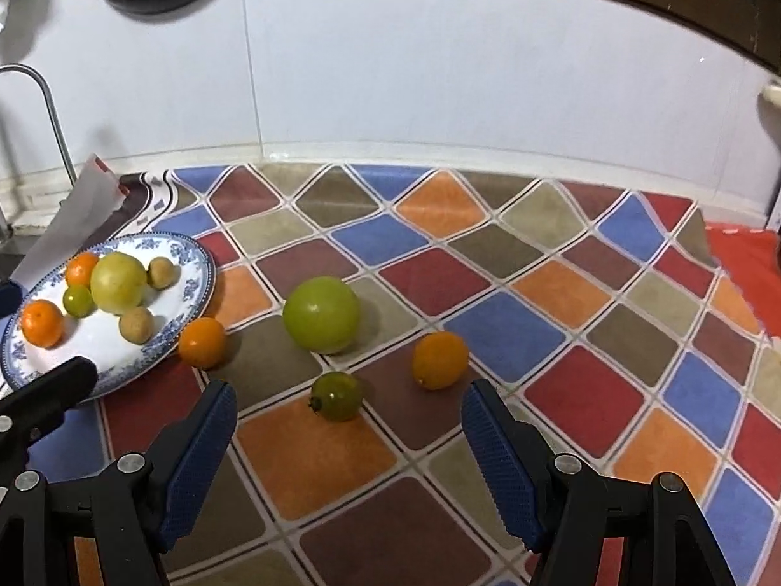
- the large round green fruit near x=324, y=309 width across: 5 centimeters.
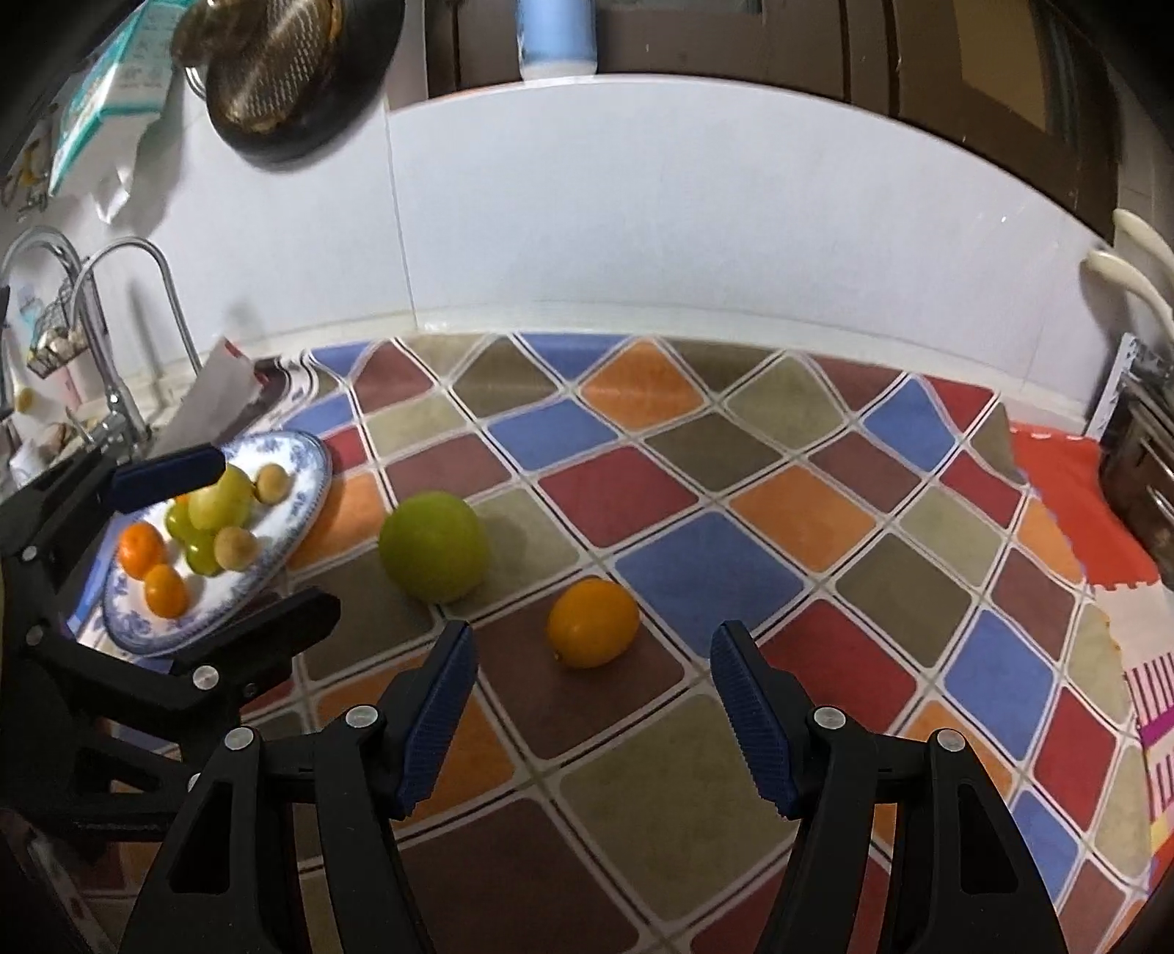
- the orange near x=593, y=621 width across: 4 centimeters.
